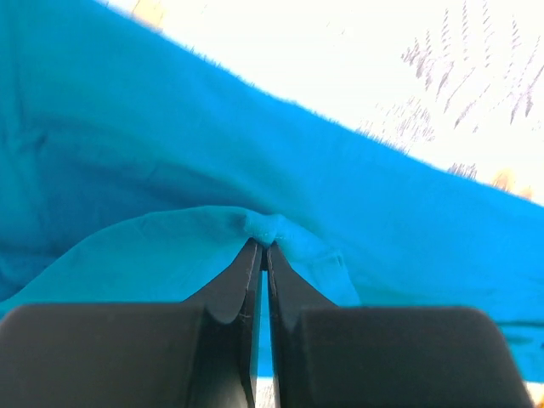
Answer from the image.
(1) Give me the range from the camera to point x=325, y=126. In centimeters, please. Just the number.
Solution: 22.5
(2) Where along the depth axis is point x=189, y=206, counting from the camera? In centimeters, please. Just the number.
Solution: 20.4
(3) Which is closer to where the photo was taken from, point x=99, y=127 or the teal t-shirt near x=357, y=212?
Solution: point x=99, y=127
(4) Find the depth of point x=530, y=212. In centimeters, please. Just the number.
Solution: 33.0
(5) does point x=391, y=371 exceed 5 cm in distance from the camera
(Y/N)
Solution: N.
